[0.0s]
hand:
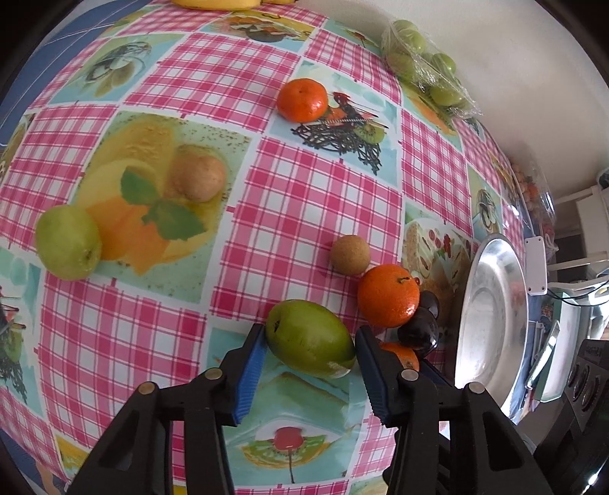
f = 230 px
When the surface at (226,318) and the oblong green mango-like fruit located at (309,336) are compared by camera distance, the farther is the surface at (226,318).
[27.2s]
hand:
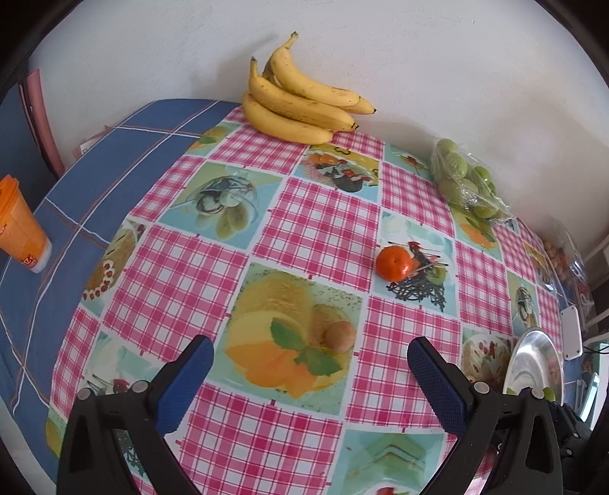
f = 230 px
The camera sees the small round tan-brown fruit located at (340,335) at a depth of 7 inches.
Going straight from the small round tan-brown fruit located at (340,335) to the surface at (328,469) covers 5 inches.
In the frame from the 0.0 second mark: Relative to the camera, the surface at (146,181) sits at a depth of 4 inches.
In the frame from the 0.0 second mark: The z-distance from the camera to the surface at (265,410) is 5 inches.
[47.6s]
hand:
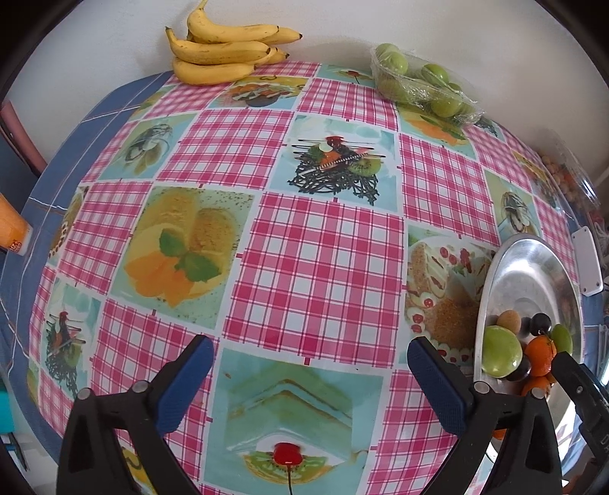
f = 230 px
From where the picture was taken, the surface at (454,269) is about 7 inches away.
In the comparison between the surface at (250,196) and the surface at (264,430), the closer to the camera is the surface at (264,430).
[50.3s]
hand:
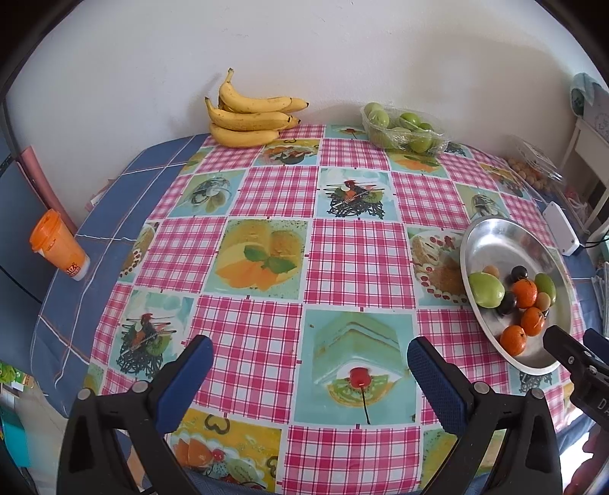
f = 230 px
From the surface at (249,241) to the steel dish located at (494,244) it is 14 inches.
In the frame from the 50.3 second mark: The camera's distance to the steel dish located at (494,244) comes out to 11 inches.
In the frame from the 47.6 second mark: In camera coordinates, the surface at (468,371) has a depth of 6 inches.
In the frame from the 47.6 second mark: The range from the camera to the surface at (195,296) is 6 inches.
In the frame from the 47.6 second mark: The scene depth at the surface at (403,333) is 6 inches.
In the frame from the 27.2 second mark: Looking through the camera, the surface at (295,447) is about 6 inches away.
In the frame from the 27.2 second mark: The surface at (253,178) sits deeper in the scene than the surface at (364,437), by 5 inches.
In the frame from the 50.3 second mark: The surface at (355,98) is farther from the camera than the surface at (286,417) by 10 inches.
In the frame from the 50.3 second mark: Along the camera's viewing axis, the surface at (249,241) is 12 inches out.
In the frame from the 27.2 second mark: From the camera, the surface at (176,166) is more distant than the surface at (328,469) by 5 inches.
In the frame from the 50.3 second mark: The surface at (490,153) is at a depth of 17 inches.
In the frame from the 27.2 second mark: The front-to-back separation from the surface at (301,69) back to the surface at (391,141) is 3 inches.
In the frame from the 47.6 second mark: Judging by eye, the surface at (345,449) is 5 inches from the camera.
